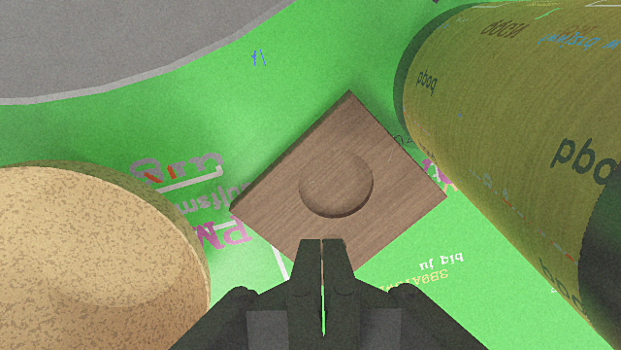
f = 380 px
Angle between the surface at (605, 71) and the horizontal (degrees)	90
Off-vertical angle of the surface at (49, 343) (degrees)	27
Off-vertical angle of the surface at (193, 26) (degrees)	31
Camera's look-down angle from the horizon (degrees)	66
